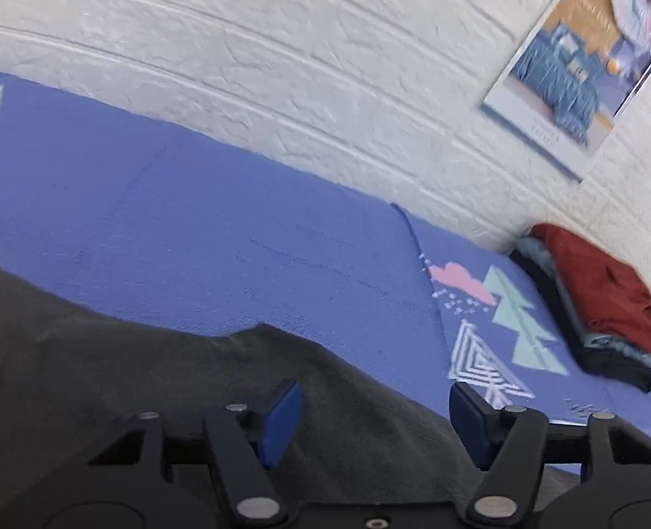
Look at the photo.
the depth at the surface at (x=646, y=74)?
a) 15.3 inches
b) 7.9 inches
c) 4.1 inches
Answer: a
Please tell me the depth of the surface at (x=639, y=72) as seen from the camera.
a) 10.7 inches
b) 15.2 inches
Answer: b
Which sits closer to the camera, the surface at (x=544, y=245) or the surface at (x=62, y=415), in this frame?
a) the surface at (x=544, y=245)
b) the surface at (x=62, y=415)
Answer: b
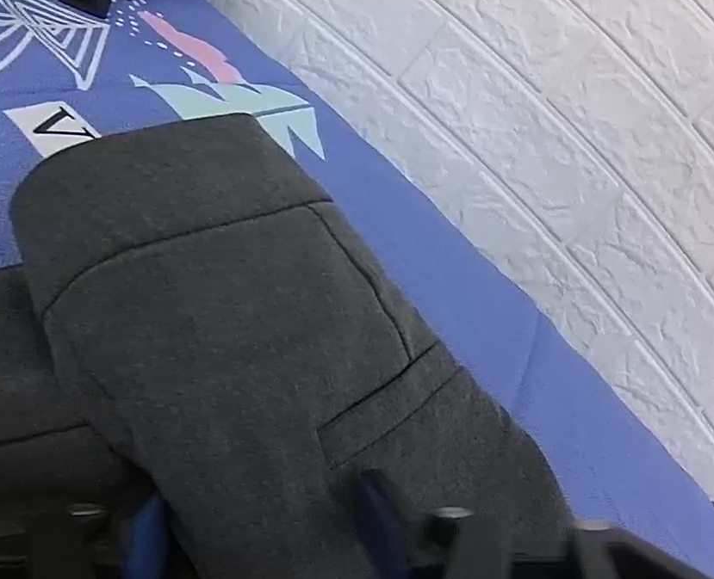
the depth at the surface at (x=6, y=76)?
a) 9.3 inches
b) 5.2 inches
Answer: a
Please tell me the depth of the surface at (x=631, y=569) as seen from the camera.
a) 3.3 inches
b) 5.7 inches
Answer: a
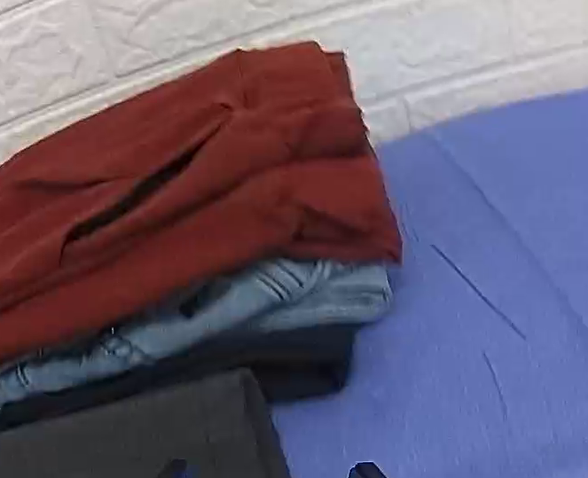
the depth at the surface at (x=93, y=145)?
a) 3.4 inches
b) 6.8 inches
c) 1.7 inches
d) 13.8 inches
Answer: d
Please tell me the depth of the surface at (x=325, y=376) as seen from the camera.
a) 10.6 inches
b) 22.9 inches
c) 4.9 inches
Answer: a
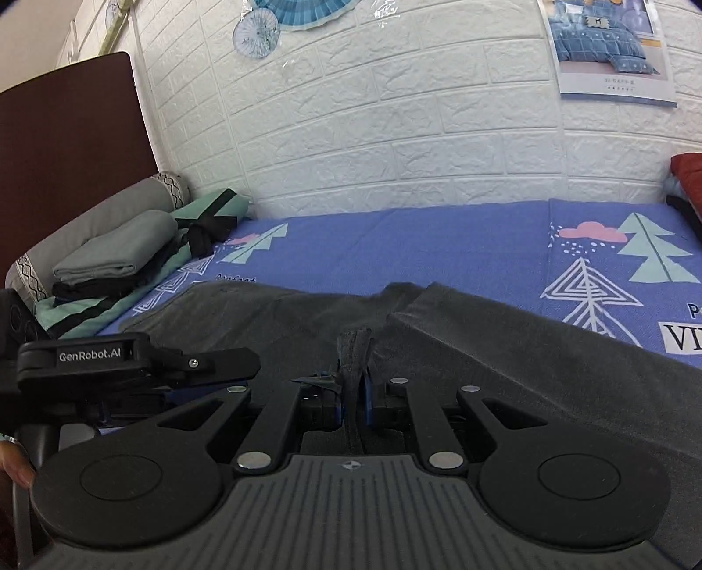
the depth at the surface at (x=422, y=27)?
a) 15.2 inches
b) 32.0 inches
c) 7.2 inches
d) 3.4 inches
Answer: a
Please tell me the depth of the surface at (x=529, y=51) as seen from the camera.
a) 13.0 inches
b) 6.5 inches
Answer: a
